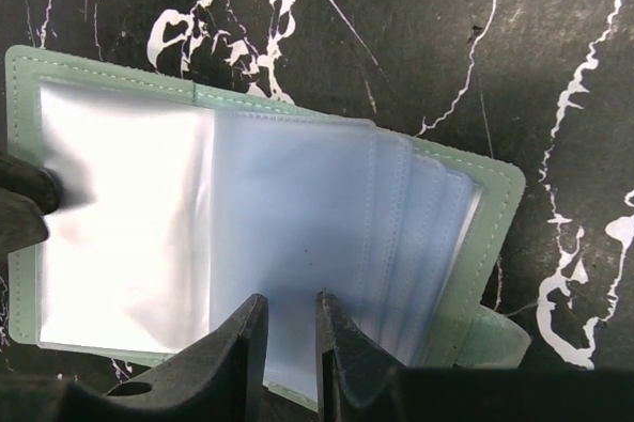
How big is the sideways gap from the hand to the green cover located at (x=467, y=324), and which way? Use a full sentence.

The side offset from the fingertips to the green cover located at (x=467, y=324) works out to 53 mm right.

